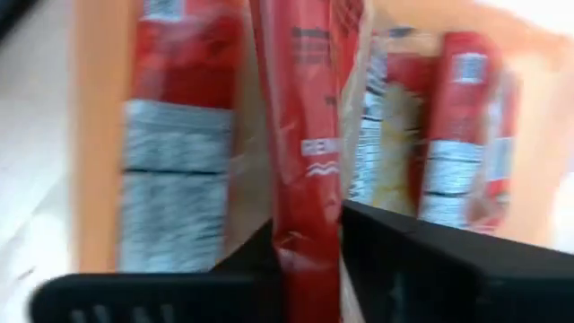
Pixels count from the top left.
Question: Could you estimate how far point (300, 272) is from the camera in mm?
Answer: 68 mm

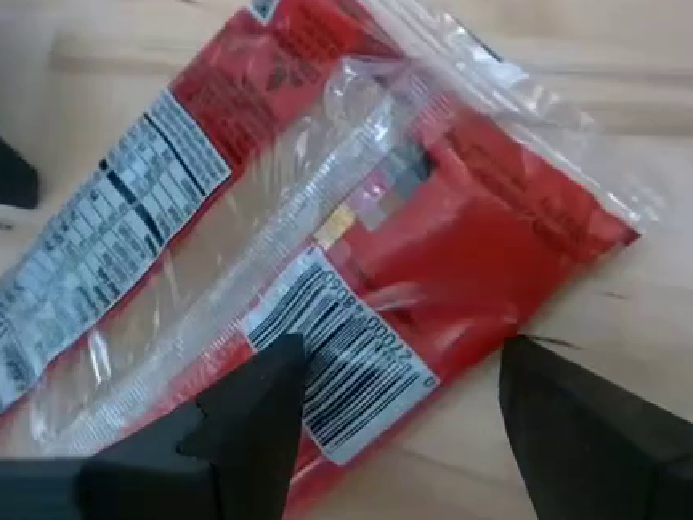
Question: Could you estimate how far point (228, 145) is from the camera in mm?
Answer: 124 mm

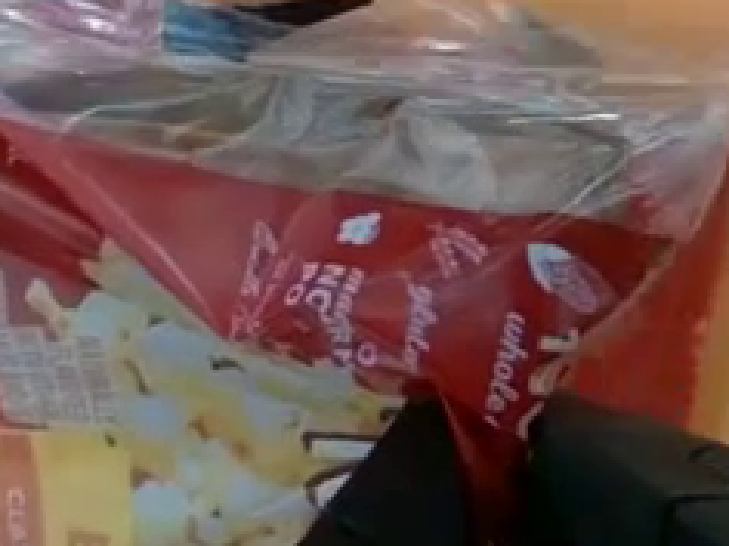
Question: Could you estimate how far point (57, 365) is from the camera in mm?
Answer: 126 mm

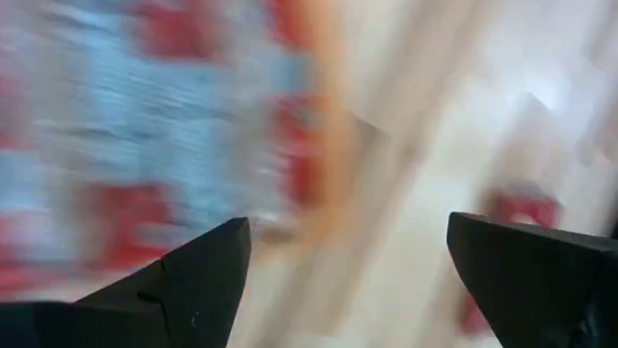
Question: Could you estimate how far point (456, 47) is from the camera in mm?
Answer: 346 mm

